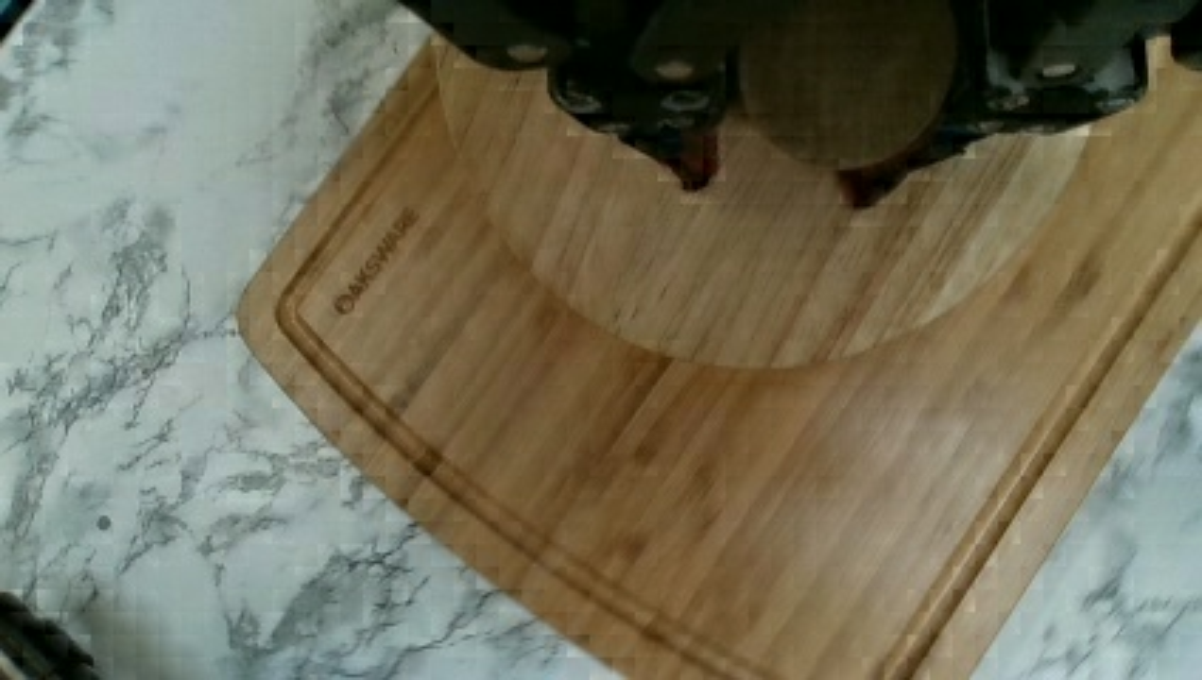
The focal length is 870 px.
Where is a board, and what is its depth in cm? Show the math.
Location: (769, 519)
Opposite edges: (258, 359), (1153, 379)
Span in the image = sqrt((1153 - 258)**2 + (379 - 359)**2) = 895 px
Real span ~ 32.2 cm
Depth = focal length * real span / span in the image = 870 * 32.2 / 895 = 31.3 cm
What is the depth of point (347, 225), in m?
0.350
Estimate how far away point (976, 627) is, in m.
0.280
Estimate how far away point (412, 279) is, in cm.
34.0
